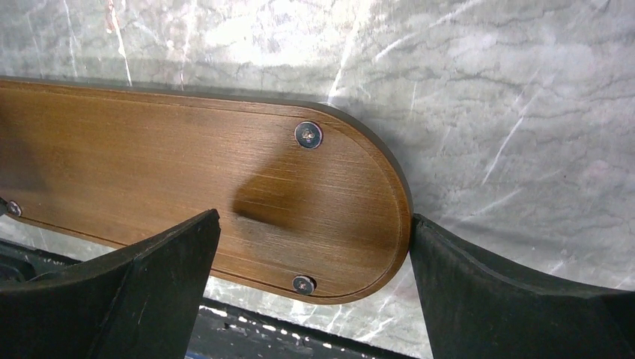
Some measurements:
**Question:** How far off is the surface at (121,247) from whoever took this picture? Report lengths in cm. Roughly is fine. Answer in JSON.
**Answer:** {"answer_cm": 20}

**Question:** Is the surface at (222,326) nearer to the camera than the surface at (217,85), or the other way round? Answer in JSON.
**Answer:** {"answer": "surface at (217,85)"}

**Question:** Give me the range from the camera to the surface at (136,117). Report lengths in cm. Roughly is fine. Answer in JSON.
**Answer:** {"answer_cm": 16}

**Question:** Report the point-to-point distance between the surface at (222,326) and the surface at (121,247). Report lengths in cm. Roughly is fine. Answer in JSON.
**Answer:** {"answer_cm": 10}

**Question:** Looking at this photo, what's the depth of the surface at (254,143)? Report lengths in cm. Roughly is fine. Answer in JSON.
**Answer:** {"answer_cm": 14}

**Question:** For this image, is the surface at (352,158) less than 30 centimeters away from the camera? Answer in JSON.
**Answer:** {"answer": true}

